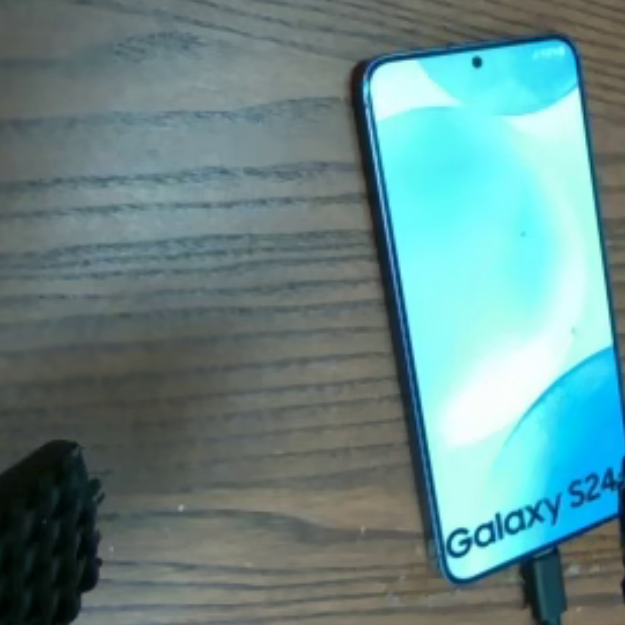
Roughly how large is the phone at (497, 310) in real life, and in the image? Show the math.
True size ≈ 15.8 cm
Edges: (464, 48), (528, 553)
Size in pixels = √((528 - 464)² + (553 - 48)²) = 509 px
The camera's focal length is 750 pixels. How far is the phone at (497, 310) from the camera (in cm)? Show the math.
Depth = focal length × true size / size in pixels = 750 × 15.8 / 509 = 23.3 cm
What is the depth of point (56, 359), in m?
0.187
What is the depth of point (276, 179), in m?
0.209
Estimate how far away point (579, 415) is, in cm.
24.0
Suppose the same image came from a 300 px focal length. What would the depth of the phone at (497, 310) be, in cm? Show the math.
Depth = focal length × true size / size in pixels = 300 × 15.8 / 509 = 9.3 cm
